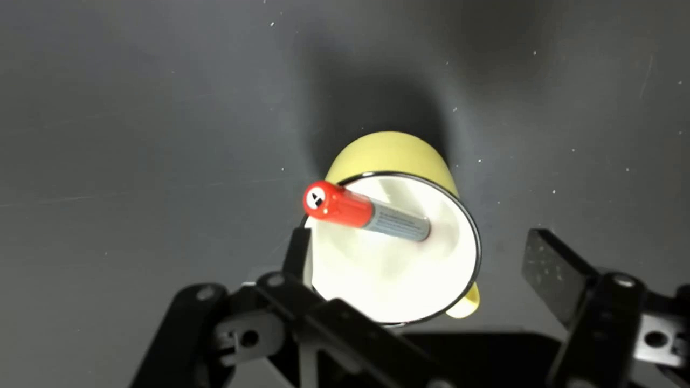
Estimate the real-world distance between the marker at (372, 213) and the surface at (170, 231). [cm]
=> 20.1cm.
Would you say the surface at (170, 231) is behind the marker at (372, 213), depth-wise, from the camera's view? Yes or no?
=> Yes.
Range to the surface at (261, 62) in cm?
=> 25.4cm.
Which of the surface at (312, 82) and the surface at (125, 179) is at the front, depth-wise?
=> The surface at (312, 82).
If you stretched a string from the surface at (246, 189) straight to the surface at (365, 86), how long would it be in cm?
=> 11.8cm.
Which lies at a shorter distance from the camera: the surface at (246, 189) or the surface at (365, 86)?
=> The surface at (365, 86).
